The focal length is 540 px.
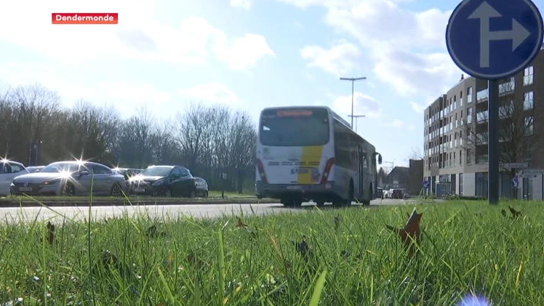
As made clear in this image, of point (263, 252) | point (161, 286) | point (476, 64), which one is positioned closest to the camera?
point (161, 286)

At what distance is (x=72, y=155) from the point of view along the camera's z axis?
6035 centimetres

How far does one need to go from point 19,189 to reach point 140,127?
191 feet

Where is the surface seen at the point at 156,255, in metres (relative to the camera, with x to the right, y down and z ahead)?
(-0.47, 0.42, 2.21)

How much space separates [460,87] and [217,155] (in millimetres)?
36270

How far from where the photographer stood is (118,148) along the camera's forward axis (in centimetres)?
7425

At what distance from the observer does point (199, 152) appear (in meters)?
75.5

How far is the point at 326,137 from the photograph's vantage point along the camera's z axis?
17877 millimetres

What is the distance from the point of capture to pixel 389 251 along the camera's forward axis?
2.22 meters

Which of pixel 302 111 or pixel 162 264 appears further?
pixel 302 111

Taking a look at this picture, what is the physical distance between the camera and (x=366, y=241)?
2.59 meters

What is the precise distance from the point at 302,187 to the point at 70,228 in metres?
14.8

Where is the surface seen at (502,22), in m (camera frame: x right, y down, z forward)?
(2.87, -1.62, 6.71)

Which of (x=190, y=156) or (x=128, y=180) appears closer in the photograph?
(x=128, y=180)

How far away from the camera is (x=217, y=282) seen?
5.10 feet

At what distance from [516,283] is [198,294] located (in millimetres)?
1285

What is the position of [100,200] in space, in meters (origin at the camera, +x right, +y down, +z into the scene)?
(-5.57, 1.56, 17.59)

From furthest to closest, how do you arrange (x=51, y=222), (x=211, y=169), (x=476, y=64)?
(x=211, y=169) > (x=476, y=64) > (x=51, y=222)

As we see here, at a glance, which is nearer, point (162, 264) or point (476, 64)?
point (162, 264)

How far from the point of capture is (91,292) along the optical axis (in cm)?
160

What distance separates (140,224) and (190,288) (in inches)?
71.6

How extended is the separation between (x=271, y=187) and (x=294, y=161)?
3.80 ft

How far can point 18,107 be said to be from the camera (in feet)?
176
